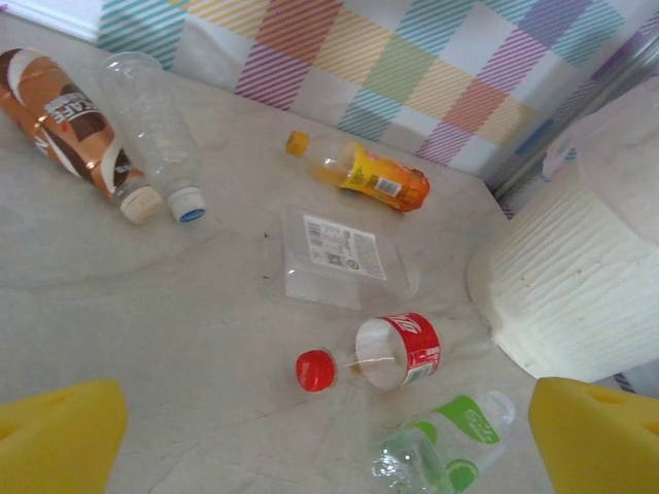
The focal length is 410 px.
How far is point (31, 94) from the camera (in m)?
0.314
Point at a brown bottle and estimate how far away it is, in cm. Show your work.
Pixel: (62, 118)
Opposite edges: (51, 157), (99, 111)
Size in the image = √((99 − 51)² + (157 − 111)²) = 66 px
True size ≈ 5.4 cm
Depth = focal length × true size ÷ size in the image = 410 × 5.4 ÷ 66 = 33.5 cm
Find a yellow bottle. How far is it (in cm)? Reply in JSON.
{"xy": [366, 177], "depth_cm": 52.2}
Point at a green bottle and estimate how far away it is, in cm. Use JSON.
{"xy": [445, 443], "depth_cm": 29.3}
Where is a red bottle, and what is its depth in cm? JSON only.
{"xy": [396, 350], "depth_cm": 33.1}
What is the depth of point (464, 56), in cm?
61.9
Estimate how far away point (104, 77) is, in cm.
37.0
